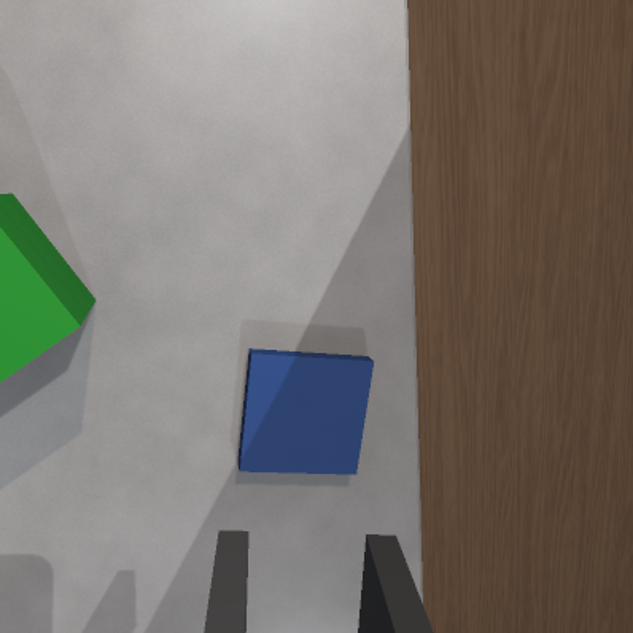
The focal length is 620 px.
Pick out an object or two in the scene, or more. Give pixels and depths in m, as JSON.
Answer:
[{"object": "tile", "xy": [304, 412], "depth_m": 0.249}]

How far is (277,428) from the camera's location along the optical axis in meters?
0.25

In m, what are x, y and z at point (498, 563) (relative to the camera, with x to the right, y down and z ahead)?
(0.435, 0.595, 1.473)

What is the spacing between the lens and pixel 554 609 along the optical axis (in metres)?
1.54

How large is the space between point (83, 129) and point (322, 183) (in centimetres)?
8.9

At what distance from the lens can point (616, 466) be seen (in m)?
1.49

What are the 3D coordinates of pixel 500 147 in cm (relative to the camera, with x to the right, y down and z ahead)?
(35.4, -32.6, 126.3)

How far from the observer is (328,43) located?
231 mm

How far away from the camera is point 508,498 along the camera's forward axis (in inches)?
56.70

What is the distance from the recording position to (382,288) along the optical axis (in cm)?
25.5

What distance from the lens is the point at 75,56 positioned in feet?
0.69

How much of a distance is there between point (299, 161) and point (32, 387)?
0.13 meters

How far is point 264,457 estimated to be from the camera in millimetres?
249

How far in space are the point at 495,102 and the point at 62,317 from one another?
1209 mm
